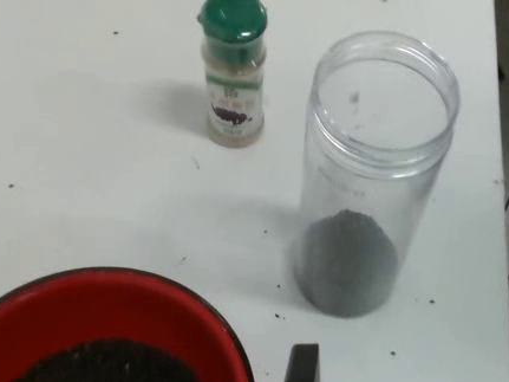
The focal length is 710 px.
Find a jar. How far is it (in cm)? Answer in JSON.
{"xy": [377, 177], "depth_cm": 30.4}
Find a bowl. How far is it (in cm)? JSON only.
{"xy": [125, 300], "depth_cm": 38.3}
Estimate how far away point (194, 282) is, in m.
0.441
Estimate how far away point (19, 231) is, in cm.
44.0
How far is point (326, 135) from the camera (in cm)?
29.5
